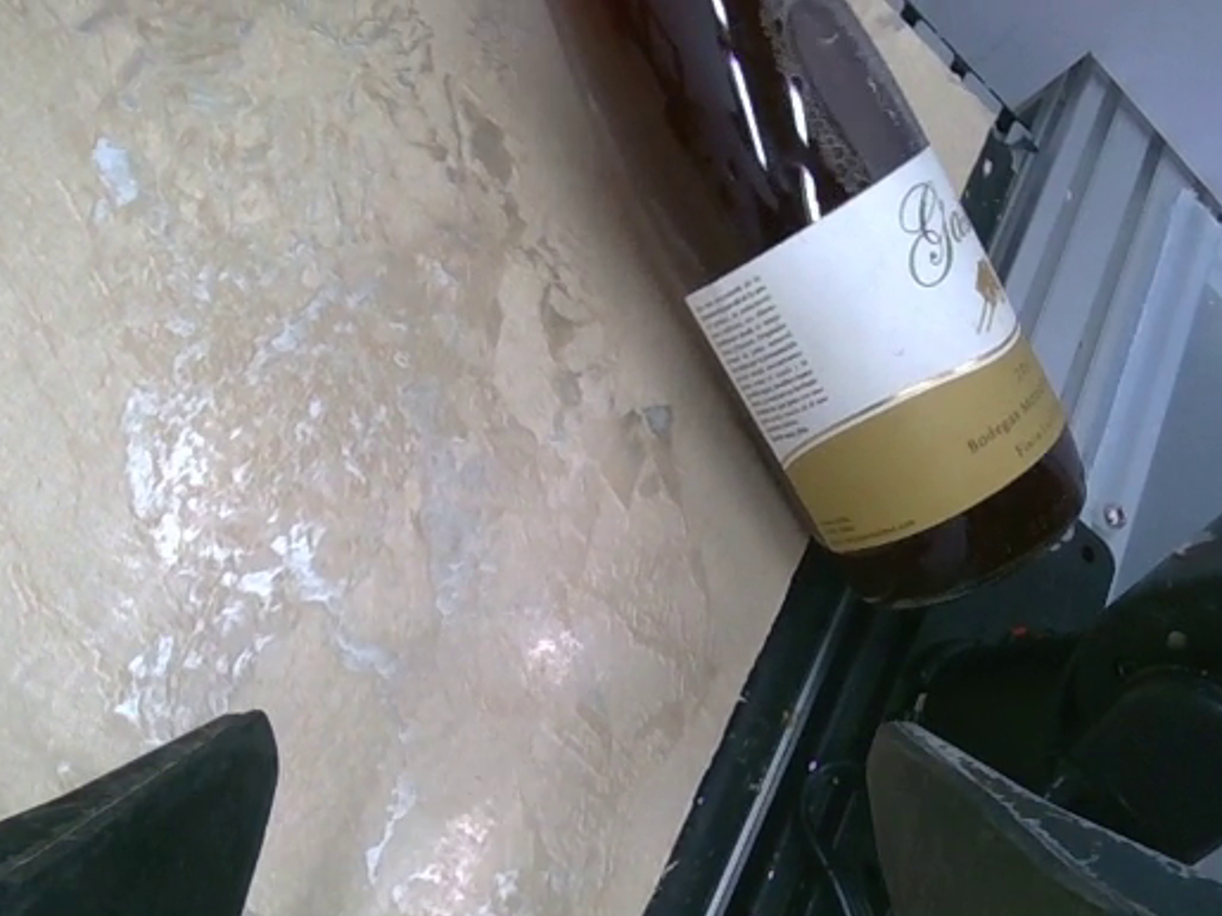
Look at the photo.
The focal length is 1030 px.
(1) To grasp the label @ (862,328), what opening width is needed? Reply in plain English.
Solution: I'd say 7 centimeters.
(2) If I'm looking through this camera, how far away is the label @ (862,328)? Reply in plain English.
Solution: Roughly 25 centimeters.
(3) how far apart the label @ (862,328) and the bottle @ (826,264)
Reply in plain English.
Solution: Somewhere around 2 centimeters.
